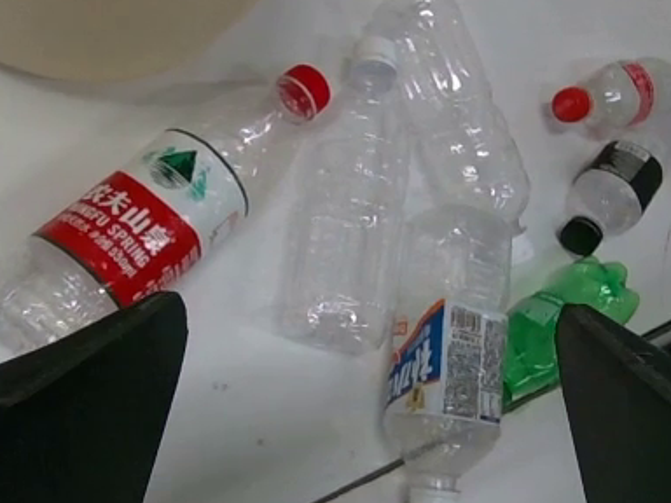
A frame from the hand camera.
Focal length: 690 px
nearer of the spot at pixel [467, 103] and the spot at pixel [395, 407]	spot at pixel [395, 407]
nearer of the spot at pixel [266, 234] and the spot at pixel [556, 37]	spot at pixel [266, 234]
nearer of the spot at pixel [168, 432] and the spot at pixel [594, 236]	spot at pixel [168, 432]
the spot at pixel [2, 203] depth estimate (millimeters)	357
